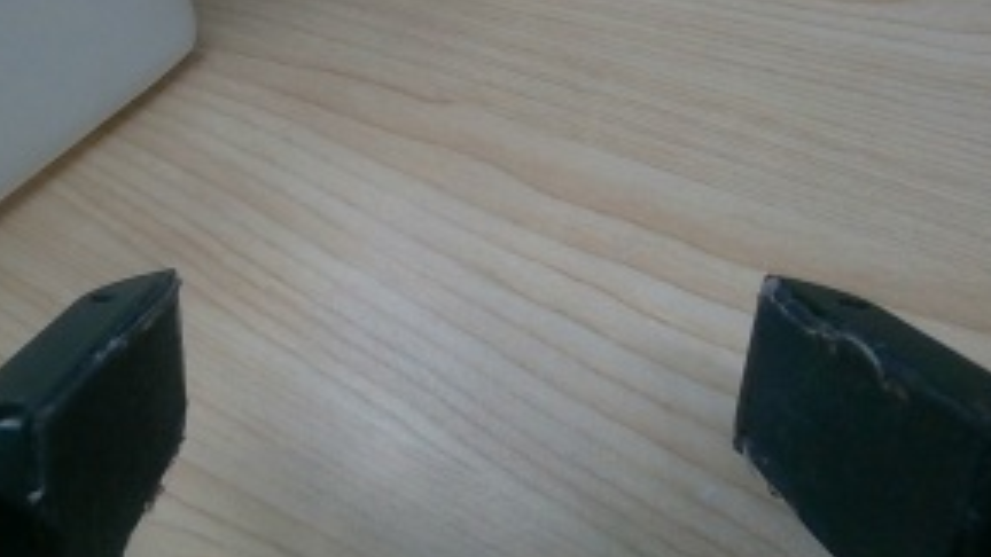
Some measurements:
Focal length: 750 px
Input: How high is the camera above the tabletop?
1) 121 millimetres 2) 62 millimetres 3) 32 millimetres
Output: 1) 121 millimetres
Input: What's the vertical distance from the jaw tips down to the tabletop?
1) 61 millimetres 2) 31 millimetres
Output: 2) 31 millimetres
